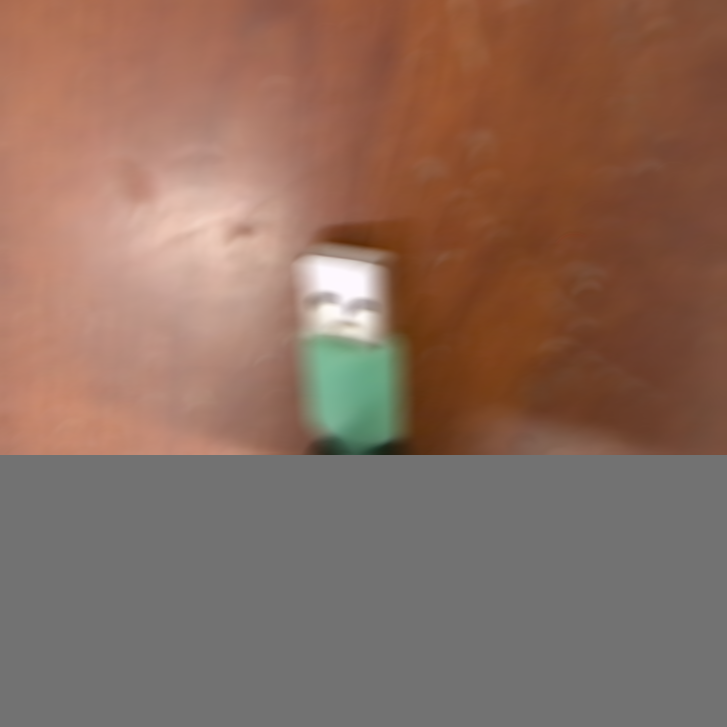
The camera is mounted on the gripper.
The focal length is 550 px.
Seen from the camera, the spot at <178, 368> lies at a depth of 101 mm.
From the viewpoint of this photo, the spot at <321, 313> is 90 mm away.
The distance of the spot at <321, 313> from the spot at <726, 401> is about 63 mm.
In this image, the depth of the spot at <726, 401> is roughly 89 mm.
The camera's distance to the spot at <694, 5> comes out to 67 mm.
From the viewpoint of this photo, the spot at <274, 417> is 103 mm away.
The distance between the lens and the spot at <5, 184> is 91 mm.
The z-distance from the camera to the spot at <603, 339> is 88 mm.
